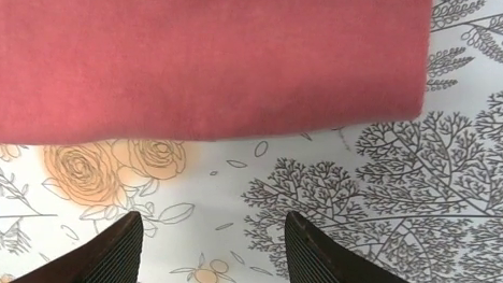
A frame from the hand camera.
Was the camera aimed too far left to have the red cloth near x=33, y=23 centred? No
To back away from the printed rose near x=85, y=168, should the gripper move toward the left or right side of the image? Right
